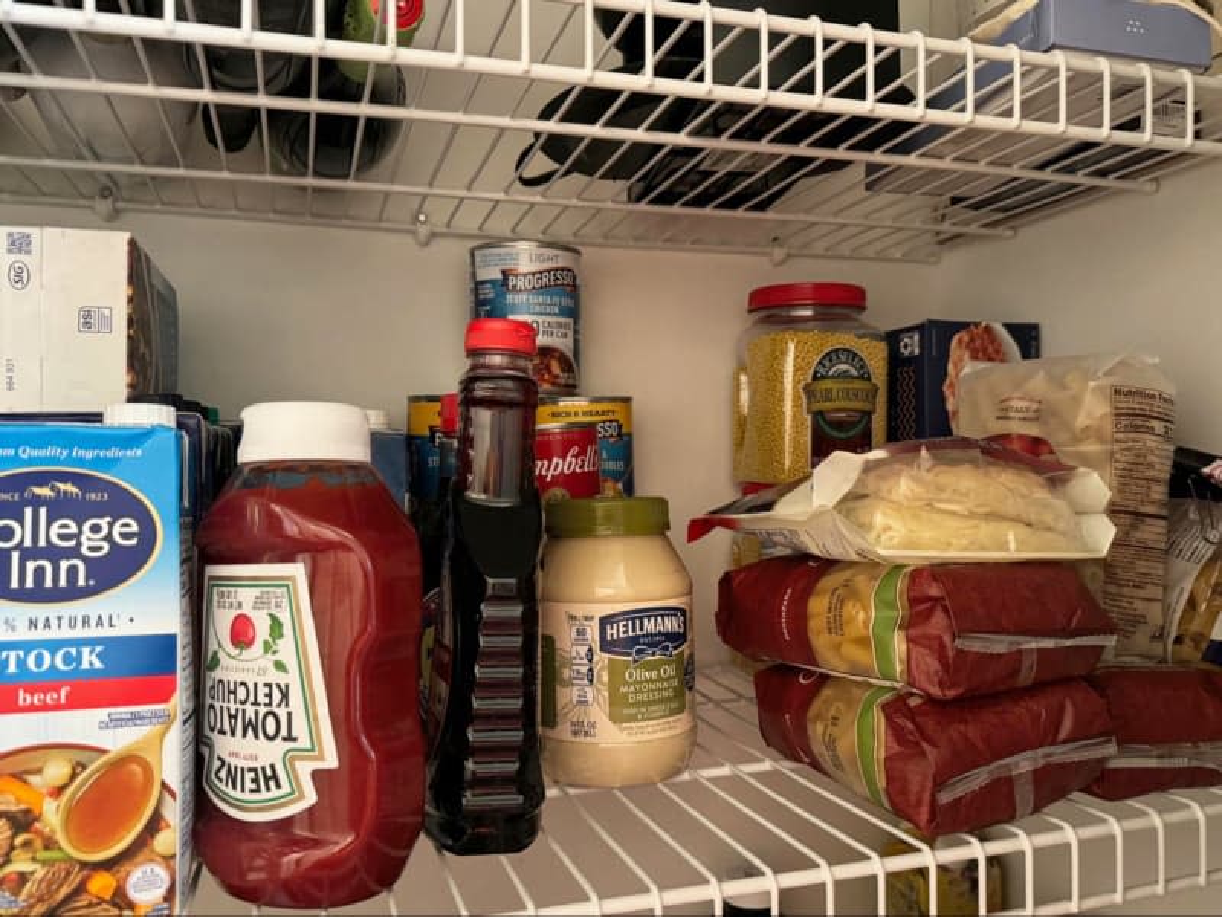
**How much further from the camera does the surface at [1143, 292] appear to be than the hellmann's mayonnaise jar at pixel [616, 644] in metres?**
0.192

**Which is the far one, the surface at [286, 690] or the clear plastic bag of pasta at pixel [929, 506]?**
clear plastic bag of pasta at pixel [929, 506]

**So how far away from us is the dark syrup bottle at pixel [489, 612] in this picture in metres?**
0.769

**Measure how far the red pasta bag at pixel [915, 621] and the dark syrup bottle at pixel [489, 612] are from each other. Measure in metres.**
0.232

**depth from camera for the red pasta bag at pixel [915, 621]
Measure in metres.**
0.781

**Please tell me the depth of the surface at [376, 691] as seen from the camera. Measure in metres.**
0.720

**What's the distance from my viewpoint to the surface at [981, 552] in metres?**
0.807

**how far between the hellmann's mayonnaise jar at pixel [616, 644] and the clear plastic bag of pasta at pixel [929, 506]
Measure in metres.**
0.196

